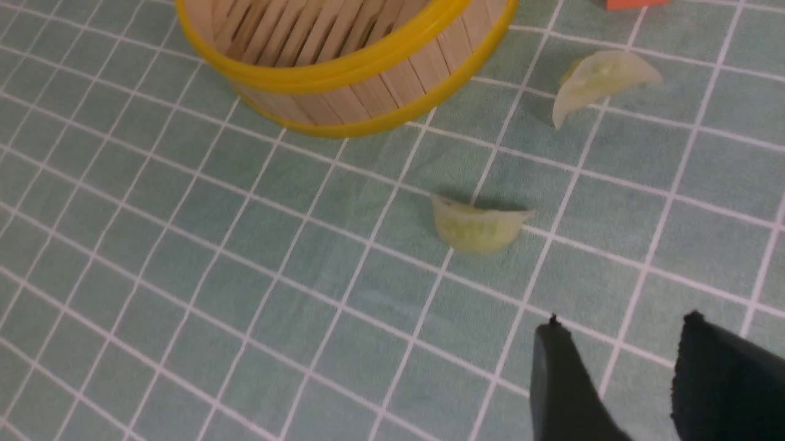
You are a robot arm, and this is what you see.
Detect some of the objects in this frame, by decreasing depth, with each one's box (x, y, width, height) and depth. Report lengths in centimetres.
- wooden basket: [177, 0, 341, 137]; 30.6 cm
- yellow lemon wedge: [553, 50, 110, 79]; 30.3 cm
- yellow lemon wedge: [431, 195, 103, 59]; 29.8 cm

